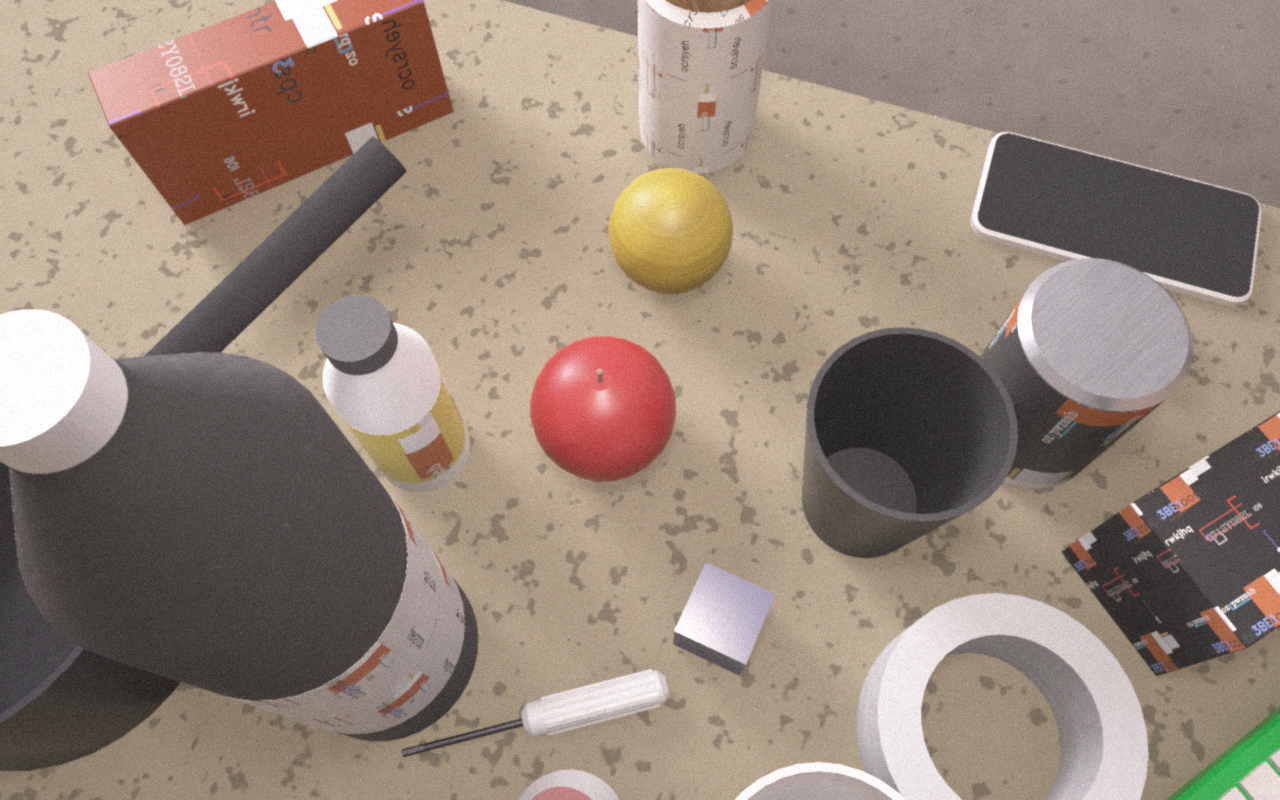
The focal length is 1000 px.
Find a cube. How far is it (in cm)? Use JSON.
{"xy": [722, 618], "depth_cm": 45.4}
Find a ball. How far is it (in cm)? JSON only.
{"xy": [670, 231], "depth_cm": 50.5}
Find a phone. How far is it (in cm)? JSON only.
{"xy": [1119, 217], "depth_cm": 56.8}
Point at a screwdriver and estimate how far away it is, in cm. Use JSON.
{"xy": [574, 708], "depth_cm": 45.6}
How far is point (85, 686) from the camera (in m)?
0.408
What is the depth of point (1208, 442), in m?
0.523
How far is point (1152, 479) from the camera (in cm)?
51.5
